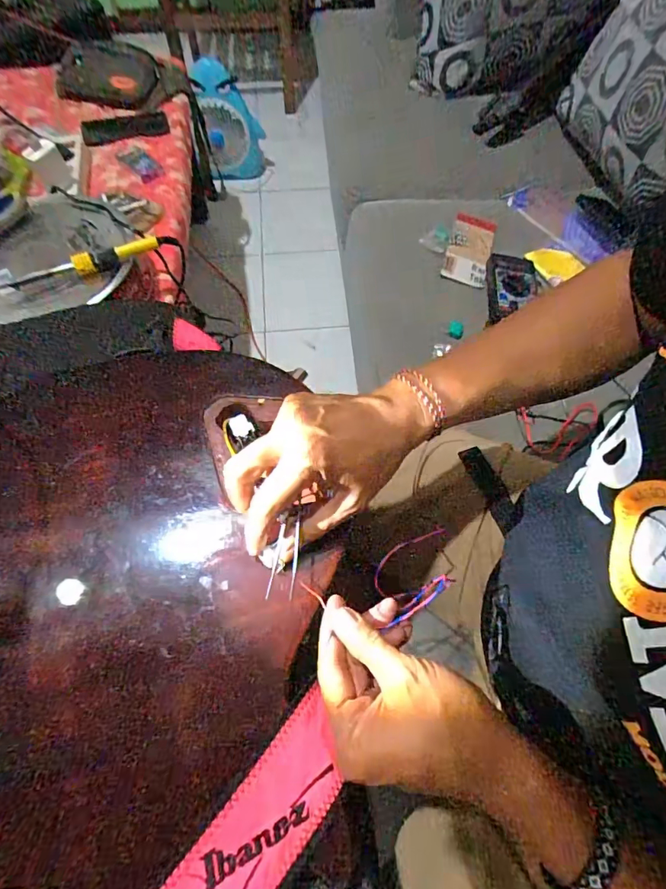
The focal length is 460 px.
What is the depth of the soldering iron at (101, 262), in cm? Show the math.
Opposite edges: (0, 286), (179, 241)
Physical size across the line of sight: about 24.6 cm
Size in the image = sqrt((179 - 0)^2 + (286 - 241)^2) = 185 px
Distance = focal length * physical size / size in the image = 460 * 24.6 / 185 = 61.2 cm
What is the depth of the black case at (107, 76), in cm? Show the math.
Opposite edges: (60, 64), (158, 82)
Physical size across the line of sight: about 20.4 cm
Size in the image = sqrt((158 - 60)^2 + (82 - 64)^2) = 100 px
Distance = focal length * physical size / size in the image = 460 * 20.4 / 100 = 93.8 cm
